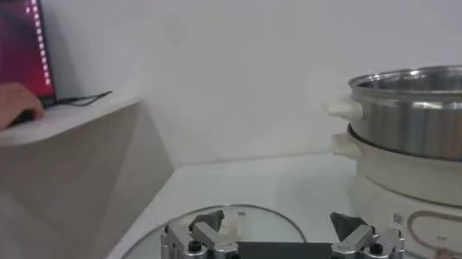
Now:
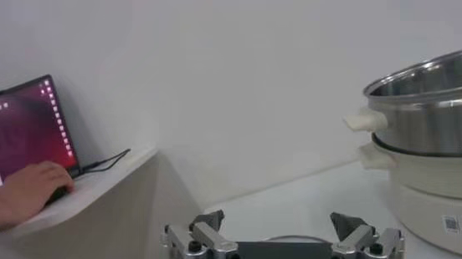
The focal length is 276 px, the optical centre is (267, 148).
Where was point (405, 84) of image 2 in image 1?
[391, 86]
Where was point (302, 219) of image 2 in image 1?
[267, 193]
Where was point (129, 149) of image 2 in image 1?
[110, 92]
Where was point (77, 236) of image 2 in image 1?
[41, 168]
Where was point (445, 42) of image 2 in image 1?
[440, 57]
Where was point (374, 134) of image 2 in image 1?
[350, 124]
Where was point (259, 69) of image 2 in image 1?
[258, 41]
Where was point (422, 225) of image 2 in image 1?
[373, 217]
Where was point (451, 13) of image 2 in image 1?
[452, 30]
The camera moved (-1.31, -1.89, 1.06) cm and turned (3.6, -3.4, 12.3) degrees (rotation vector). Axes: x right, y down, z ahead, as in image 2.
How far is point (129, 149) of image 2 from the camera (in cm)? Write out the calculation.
Match in image 1: (110, 92)
Lens distortion: small
With the camera's turn undone = (110, 92) rotated by (-3.6, 3.4, -12.3) degrees = (126, 143)
Shift in y = 143 − 149 = -6 px, too small to triangulate
Depth by eye ≈ 71.9 cm
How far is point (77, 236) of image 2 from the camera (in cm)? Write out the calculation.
Match in image 1: (41, 168)
Lens distortion: small
With the camera's turn undone = (41, 168) rotated by (-3.6, 3.4, -12.3) degrees = (75, 229)
Shift in y = 229 − 236 = -7 px, too small to triangulate
Depth by eye ≈ 79.5 cm
